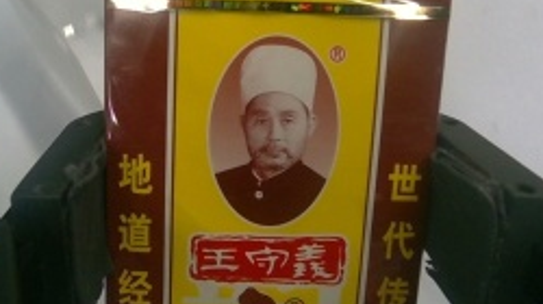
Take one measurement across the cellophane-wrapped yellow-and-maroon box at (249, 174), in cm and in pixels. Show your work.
Physical size ≈ 5.5 cm
Edges: (108, 170), (425, 179)
Size in the image = √((425 - 108)² + (179 - 170)²) = 317 px
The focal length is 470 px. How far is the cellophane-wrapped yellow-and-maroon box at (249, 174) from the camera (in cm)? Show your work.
Depth = focal length × physical size / size in the image = 470 × 5.5 / 317 = 8.2 cm
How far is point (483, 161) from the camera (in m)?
0.076
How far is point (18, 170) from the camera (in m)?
0.244
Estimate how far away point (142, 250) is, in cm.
8.3
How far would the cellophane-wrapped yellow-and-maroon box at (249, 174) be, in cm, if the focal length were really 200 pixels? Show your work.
Depth = focal length × physical size / size in the image = 200 × 5.5 / 317 = 3.5 cm
